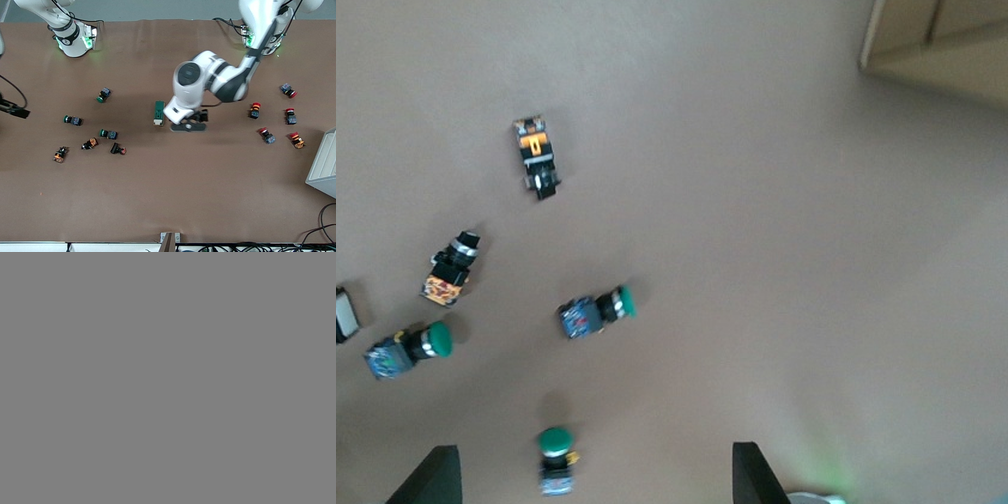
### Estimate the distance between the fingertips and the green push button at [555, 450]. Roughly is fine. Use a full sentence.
From the fingertips, the distance to the green push button at [555, 450] comes to 40 cm.

